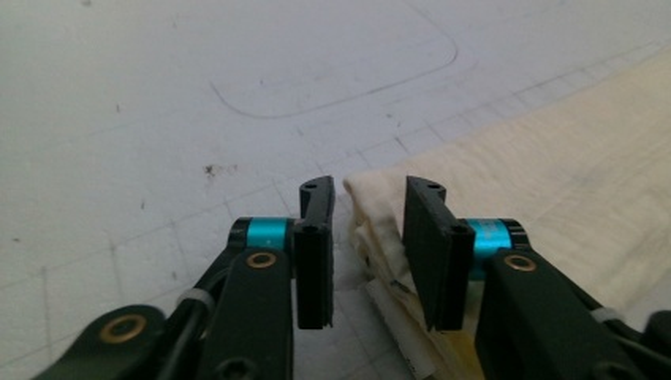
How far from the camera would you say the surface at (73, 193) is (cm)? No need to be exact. 13 centimeters.
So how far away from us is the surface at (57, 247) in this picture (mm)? 114 millimeters.
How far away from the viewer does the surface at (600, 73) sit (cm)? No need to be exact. 20 centimeters.
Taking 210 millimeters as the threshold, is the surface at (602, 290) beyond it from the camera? No.
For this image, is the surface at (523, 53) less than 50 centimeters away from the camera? Yes.
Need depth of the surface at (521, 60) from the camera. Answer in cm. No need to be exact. 20 centimeters.
